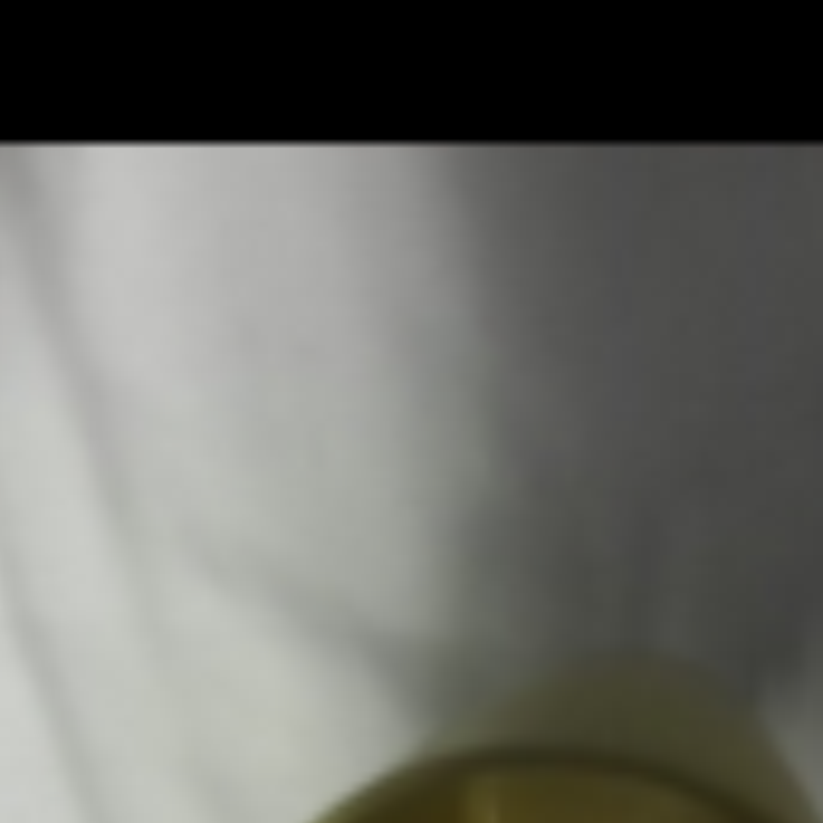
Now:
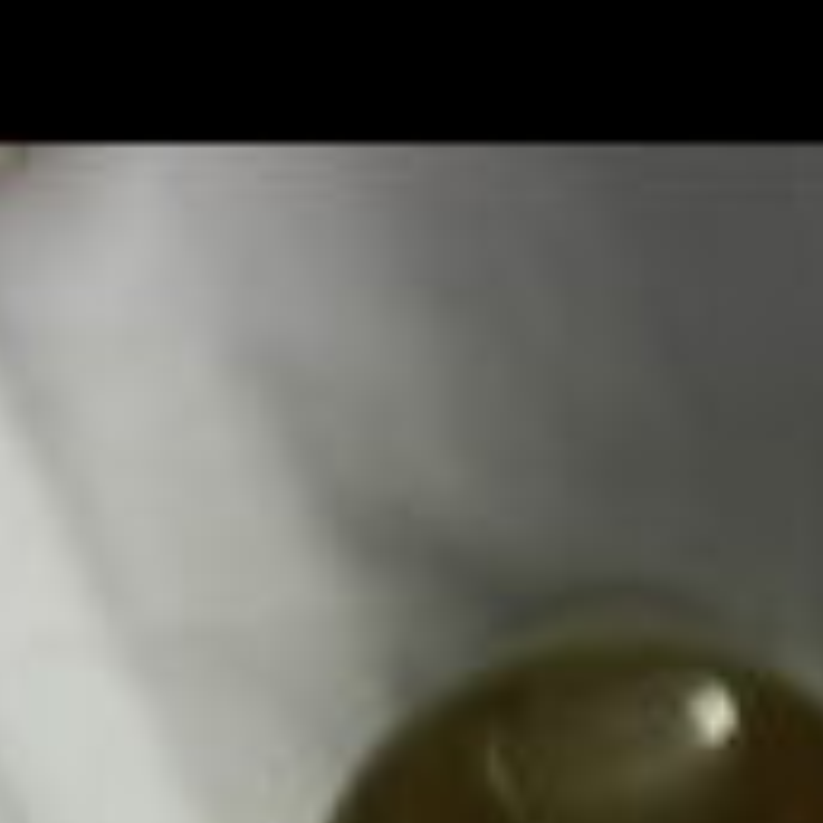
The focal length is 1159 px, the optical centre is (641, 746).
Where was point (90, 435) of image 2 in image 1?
out of view
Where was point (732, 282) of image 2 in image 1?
[571, 385]
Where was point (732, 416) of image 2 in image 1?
[561, 502]
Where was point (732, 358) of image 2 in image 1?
[565, 452]
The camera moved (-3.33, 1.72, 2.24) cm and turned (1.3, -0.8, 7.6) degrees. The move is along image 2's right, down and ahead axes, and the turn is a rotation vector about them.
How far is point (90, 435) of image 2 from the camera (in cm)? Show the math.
Same point in image 1: out of view, so can't triangulate
Estimated depth: about 19.8 cm
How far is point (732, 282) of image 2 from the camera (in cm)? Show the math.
Same point in image 1: (571, 385)
Lens distortion: small
With the camera's turn undone = (571, 385) rotated by (-1.3, 0.8, -7.6) degrees = (543, 425)
Shift in x = 543 - 732 = -189 px
Pixels from centre = 543 - 641 = -98 px
Depth = (focal length * move right - pixels from centre * move ahead) / shift = (1159 * (-3.33) - (-98) * 2.24) / (-189) = (-3859.47 - (-219.52)) / (-189) = -3639.95 / (-189) = 19.3 cm
